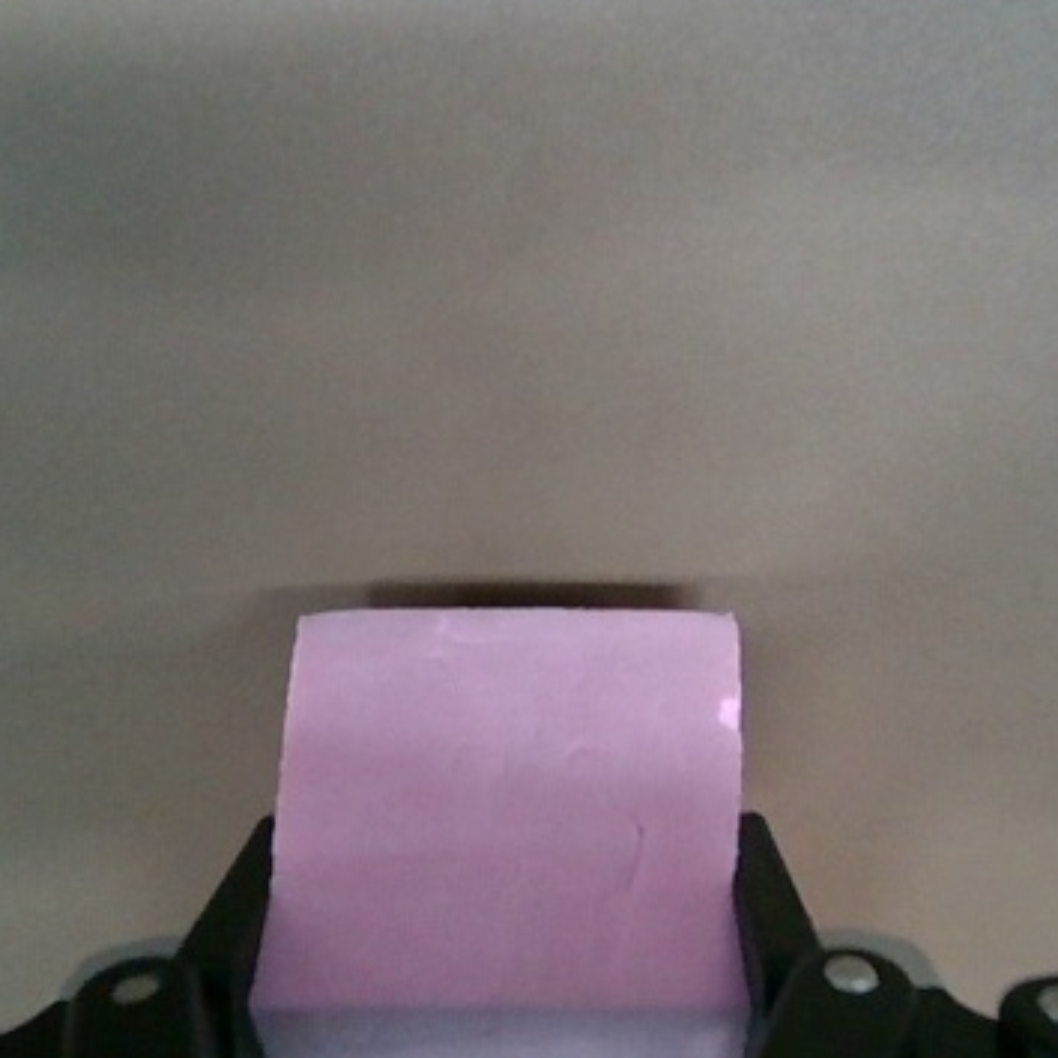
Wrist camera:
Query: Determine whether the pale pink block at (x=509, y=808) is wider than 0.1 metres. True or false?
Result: false
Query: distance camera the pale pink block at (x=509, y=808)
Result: 13.2 centimetres
